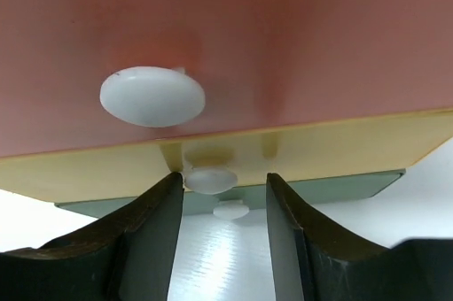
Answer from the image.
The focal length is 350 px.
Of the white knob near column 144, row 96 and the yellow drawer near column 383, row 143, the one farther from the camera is the yellow drawer.
